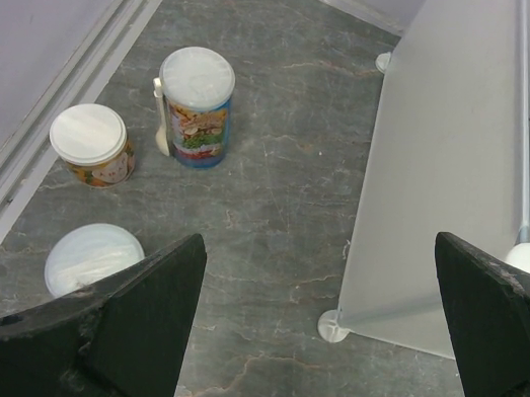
1. If arms enter from the left and right edges of the photo and the nearer arm always does the grasp, should the right arm take the white lid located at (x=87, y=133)?
no
2. Going by the picture, should the white lid be shifted right or left to make it less off-centre?
right
